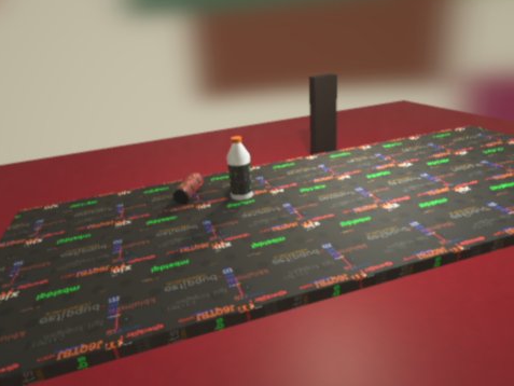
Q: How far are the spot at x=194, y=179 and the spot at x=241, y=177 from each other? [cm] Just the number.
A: 17.4
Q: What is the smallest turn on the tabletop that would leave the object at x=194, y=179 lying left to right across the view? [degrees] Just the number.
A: 78
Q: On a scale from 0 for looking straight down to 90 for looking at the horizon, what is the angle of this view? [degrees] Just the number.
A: 66
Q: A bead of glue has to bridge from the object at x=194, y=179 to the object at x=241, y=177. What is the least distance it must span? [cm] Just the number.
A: 10.9
